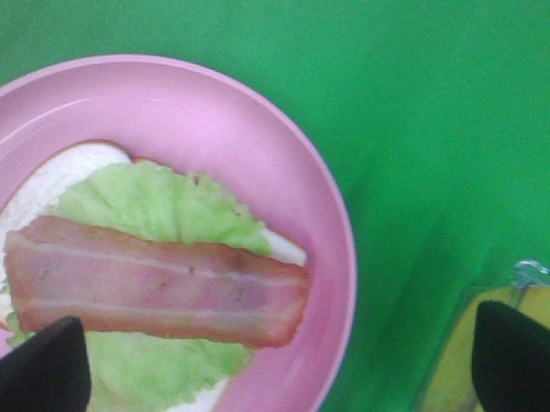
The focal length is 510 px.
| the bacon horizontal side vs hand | left |
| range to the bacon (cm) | 22.9 |
